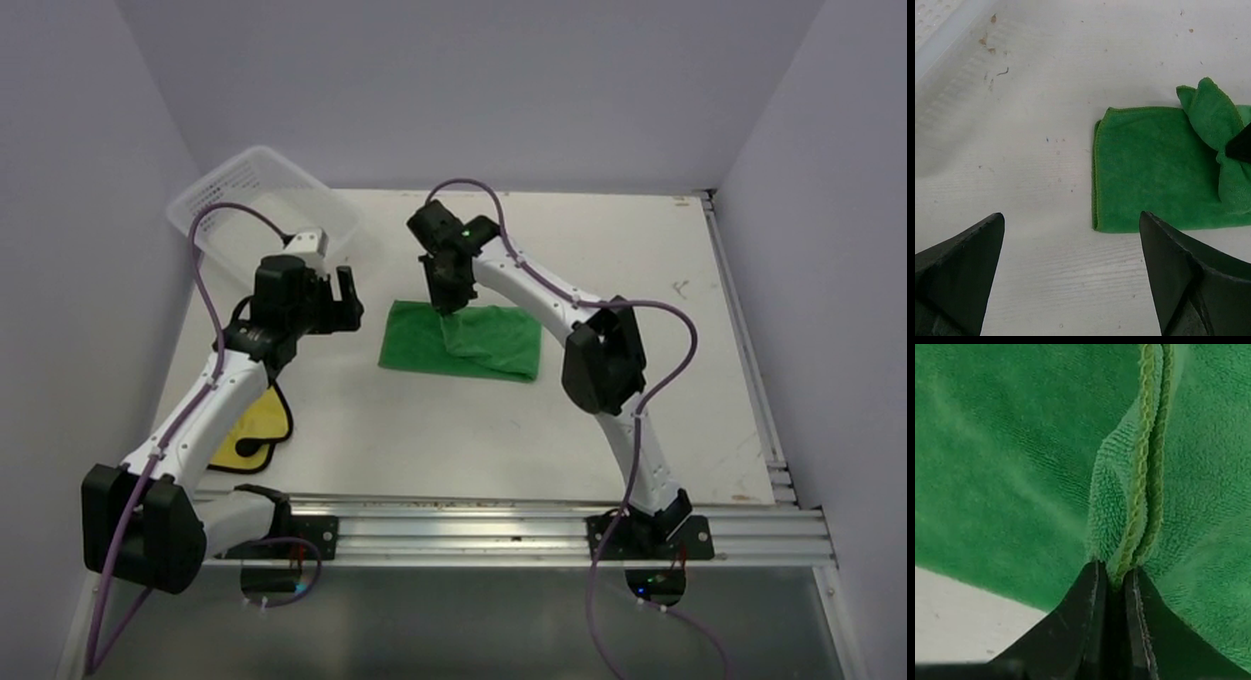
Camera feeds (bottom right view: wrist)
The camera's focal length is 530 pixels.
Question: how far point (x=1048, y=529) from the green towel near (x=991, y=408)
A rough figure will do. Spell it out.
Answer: Two inches.

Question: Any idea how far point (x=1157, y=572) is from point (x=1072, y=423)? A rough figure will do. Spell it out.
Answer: Three inches.

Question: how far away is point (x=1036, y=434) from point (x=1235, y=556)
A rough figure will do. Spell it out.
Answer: Four inches.

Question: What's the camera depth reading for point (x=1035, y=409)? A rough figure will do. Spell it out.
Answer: Eight inches.

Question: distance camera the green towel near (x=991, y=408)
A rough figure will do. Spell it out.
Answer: Eight inches.

